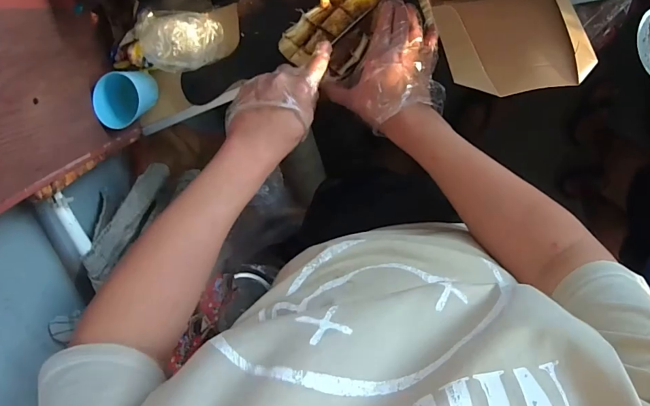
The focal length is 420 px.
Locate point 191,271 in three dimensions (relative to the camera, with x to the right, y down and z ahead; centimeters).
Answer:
(-12.6, 6.4, 37.8)

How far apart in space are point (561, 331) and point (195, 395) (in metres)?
0.218

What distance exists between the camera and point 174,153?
787 mm

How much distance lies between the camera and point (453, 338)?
0.839 ft

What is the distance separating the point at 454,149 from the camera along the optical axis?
1.363ft

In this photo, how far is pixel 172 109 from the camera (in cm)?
58.4

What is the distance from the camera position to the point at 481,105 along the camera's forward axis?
1.169 m

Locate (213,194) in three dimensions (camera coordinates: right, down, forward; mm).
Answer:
(-107, -8, 393)

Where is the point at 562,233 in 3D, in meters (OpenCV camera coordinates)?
(0.208, 0.029, 0.328)

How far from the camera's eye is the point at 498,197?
36.9 cm

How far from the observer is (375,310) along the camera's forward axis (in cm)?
27.2

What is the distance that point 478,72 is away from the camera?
411mm

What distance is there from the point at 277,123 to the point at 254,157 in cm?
4.2

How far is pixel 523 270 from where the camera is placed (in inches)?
13.62
